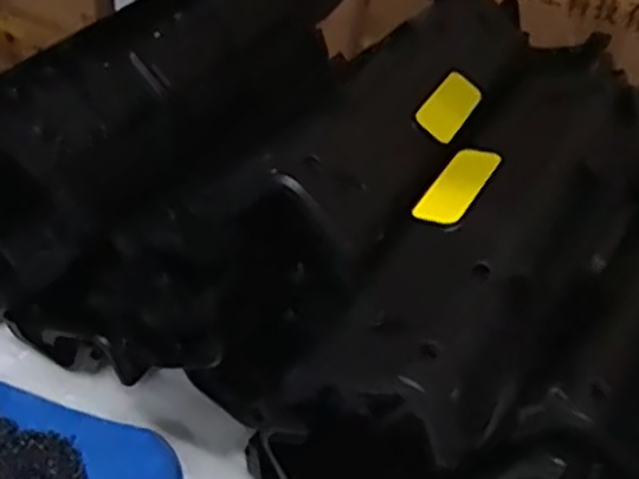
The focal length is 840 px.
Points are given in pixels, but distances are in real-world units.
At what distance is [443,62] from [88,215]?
7.96 inches

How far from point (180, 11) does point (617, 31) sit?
631mm

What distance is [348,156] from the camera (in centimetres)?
37.4

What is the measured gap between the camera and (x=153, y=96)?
44.8cm

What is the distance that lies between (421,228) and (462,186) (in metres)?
0.032

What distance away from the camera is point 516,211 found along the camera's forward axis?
385 mm

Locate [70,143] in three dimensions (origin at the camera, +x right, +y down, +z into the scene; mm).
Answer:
(-137, -52, 451)

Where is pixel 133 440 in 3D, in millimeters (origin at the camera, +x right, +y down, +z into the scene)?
(-104, 112, 450)

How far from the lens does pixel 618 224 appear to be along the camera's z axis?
42.5 centimetres

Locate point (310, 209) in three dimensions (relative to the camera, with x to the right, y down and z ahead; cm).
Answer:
(-0.5, -1.2, 36.2)

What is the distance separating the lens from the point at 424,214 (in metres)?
0.368

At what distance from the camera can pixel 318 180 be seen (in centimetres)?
36.2

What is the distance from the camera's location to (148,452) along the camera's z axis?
0.443 m

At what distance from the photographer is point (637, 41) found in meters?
0.989

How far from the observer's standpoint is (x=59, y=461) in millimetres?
443
